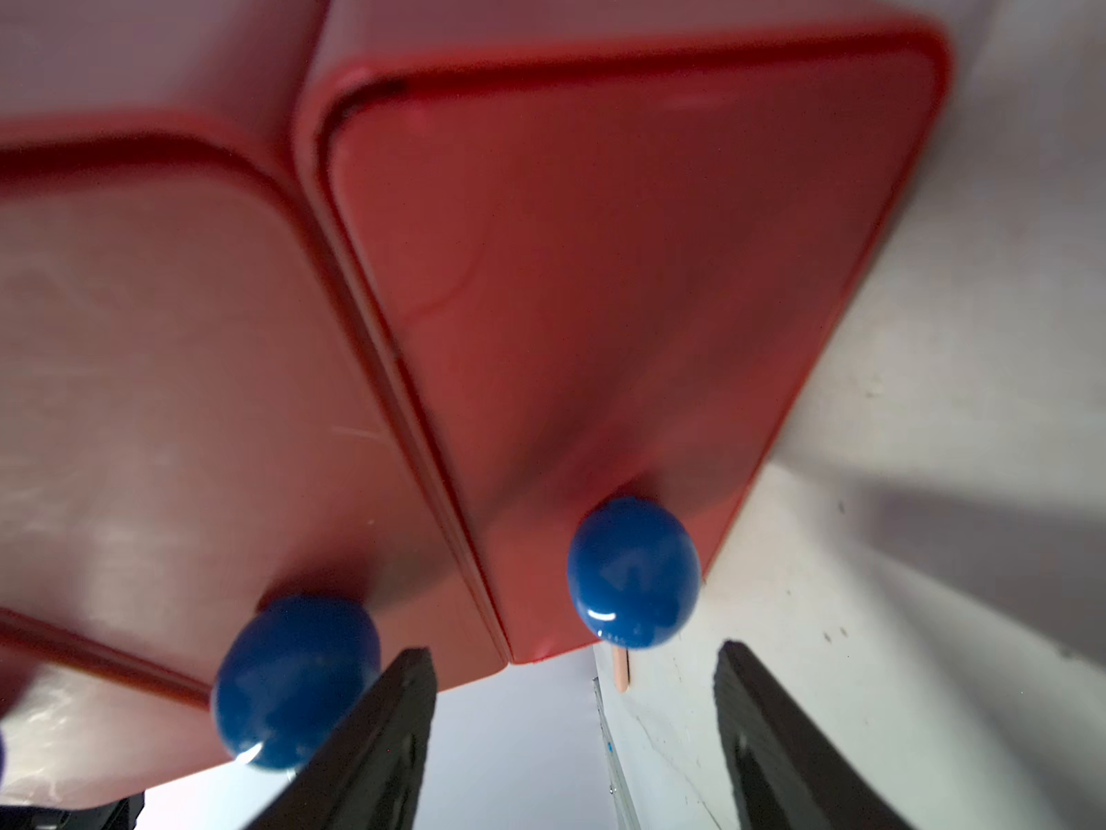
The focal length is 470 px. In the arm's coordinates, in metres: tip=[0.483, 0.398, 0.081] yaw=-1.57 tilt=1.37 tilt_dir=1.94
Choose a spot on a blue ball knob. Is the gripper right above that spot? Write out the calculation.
Blue ball knob: pixel (632, 566)
Going straight down, the gripper lands at: (569, 671)
Offset right in the image ≈ -0.012 m, after correcting for the viewing angle (in raw pixels, the point is right of the landing spot)
Offset up in the image ≈ 0.012 m
Image right, in the arm's axes = (cos(yaw), sin(yaw)) = (cos(-1.57), sin(-1.57)) = (0.001, -1.000)
Image up, in the arm's axes = (-sin(yaw), cos(yaw)) = (1.000, 0.001)
Move = offset right × image right + offset up × image up = -0.012 × (0.001, -1.000) + 0.012 × (1.000, 0.001) = (0.012, 0.012) m
Goal = tip + move = (0.483, 0.398) + (0.012, 0.012) = (0.495, 0.410) m
Length of the move = √(0.012² + 0.012²) = 0.017 m
Lined up (within 0.02 m)? 0.017 < 0.02, so yes
